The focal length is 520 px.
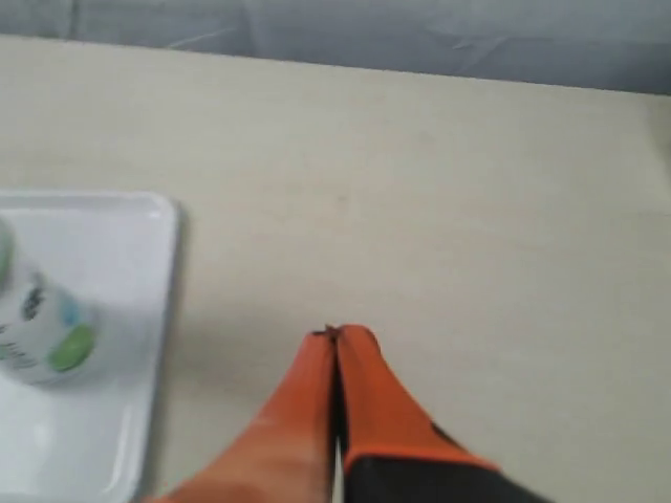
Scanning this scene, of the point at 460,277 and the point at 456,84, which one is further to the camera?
the point at 456,84

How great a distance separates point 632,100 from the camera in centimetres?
56.3

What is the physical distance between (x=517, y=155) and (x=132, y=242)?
1.211 feet

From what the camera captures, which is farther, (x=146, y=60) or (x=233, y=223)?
(x=146, y=60)

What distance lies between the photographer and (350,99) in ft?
1.803

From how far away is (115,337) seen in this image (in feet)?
1.301

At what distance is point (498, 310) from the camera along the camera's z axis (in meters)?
0.421

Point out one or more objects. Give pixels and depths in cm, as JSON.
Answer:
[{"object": "tray", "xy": [116, 253], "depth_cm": 43.6}]

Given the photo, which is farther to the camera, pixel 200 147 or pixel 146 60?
pixel 146 60

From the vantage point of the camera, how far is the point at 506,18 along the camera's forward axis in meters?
0.573

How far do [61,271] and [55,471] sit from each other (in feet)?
0.505

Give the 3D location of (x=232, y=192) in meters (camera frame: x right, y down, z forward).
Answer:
(-0.094, -0.035, 0.477)

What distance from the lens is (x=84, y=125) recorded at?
0.517 m

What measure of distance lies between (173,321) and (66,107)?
273 millimetres

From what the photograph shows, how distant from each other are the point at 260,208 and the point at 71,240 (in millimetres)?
161

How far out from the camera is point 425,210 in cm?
47.3

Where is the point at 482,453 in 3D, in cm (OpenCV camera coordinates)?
(10.3, 15.5, 36.3)

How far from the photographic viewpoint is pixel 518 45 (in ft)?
1.976
